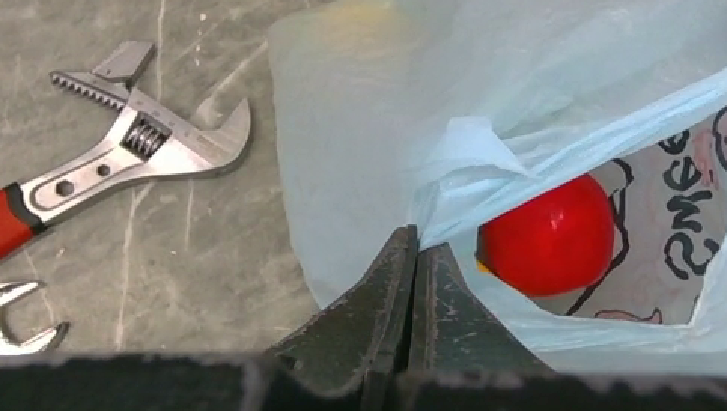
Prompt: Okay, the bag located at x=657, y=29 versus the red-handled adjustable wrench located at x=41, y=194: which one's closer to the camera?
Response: The bag sits closer.

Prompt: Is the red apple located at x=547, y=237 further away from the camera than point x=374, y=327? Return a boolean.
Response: True

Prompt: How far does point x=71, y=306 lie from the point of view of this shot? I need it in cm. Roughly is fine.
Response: Estimated at 36 cm.

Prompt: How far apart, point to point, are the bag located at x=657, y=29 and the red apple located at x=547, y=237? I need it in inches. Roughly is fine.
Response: Close to 8 in.

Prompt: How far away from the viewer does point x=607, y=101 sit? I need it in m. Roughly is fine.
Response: It's about 0.16 m away.

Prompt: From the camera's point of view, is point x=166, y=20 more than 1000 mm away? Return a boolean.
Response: False

